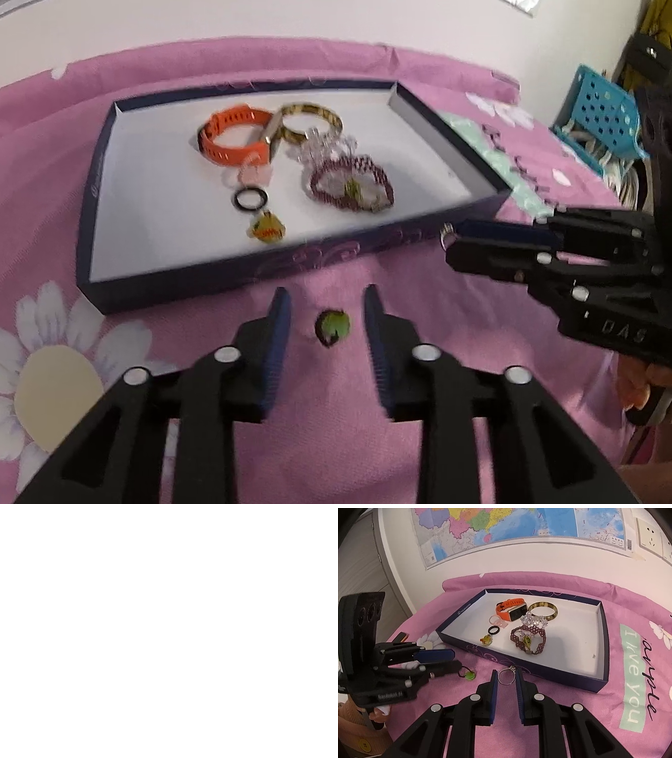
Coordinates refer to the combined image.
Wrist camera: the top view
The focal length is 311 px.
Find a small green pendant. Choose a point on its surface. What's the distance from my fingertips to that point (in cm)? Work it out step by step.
Where the fingertips would meet: pixel (324, 297), depth ~ 13.1 cm
Small green pendant: pixel (332, 327), depth ~ 14.3 cm
Ahead = object depth - fingertip depth = 14.3 - 13.1 = 1.2 cm
Right of the fingertips ~ 0.3 cm
Down from the fingertips ~ 1.9 cm
Distance = sqrt(ahead**2 + right**2 + down**2) = sqrt(1.2**2 + 0.3**2 + 1.9**2) = 2.3 cm
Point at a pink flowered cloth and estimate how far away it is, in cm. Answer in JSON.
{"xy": [323, 471], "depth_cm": 10.1}
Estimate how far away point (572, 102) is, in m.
0.64
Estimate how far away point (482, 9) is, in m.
0.38
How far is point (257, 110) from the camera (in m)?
0.24
